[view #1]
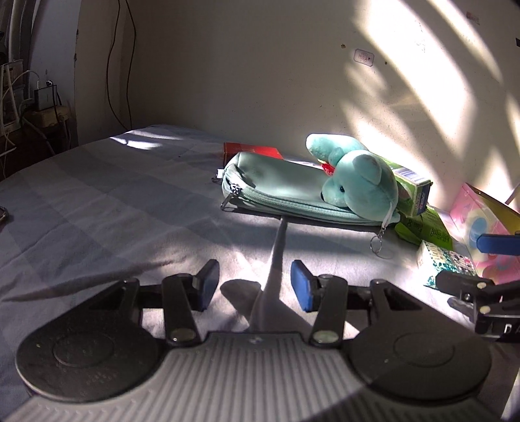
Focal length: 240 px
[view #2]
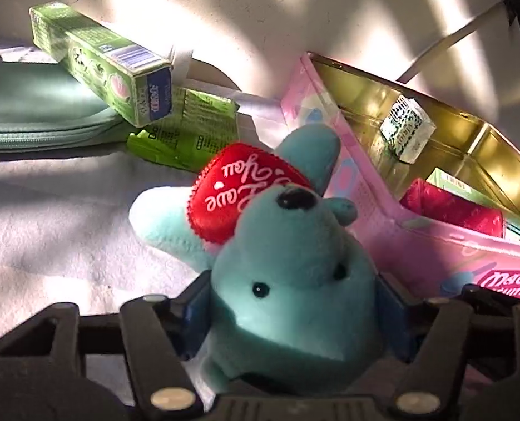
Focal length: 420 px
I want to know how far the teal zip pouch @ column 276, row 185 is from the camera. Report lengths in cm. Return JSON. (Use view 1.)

{"result_cm": 27.4}

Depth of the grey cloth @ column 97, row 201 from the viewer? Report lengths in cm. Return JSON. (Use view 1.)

{"result_cm": 22.8}

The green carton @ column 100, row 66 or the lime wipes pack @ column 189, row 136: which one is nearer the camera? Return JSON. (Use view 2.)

{"result": "green carton"}

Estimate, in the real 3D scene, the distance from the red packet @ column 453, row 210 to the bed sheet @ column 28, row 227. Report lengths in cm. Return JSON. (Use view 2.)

{"result_cm": 29.5}

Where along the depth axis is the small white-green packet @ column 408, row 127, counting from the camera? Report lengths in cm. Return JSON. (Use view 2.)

{"result_cm": 45.3}

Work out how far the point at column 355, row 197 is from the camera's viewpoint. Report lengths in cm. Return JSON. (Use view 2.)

{"result_cm": 26.5}

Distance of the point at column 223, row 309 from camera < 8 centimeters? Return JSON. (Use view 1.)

{"result": false}

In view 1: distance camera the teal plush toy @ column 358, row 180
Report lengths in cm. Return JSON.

{"result_cm": 19.8}

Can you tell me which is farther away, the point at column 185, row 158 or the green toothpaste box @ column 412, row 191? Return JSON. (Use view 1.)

{"result": "point at column 185, row 158"}

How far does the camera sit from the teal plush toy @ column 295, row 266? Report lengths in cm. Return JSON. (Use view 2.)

{"result_cm": 10.9}

